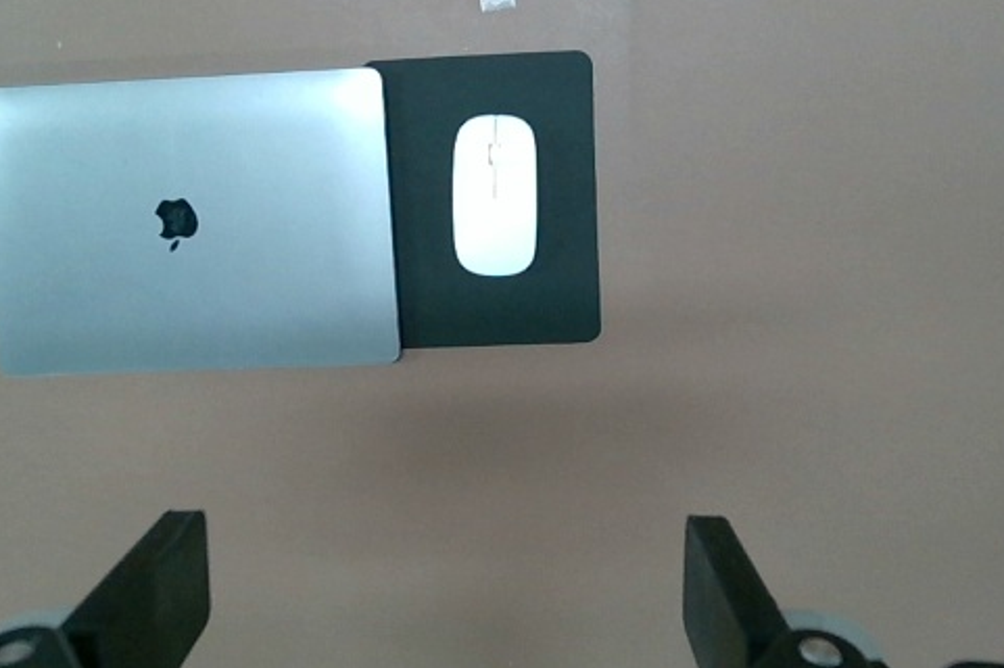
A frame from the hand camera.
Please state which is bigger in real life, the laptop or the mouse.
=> the laptop
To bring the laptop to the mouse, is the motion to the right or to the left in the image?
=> right
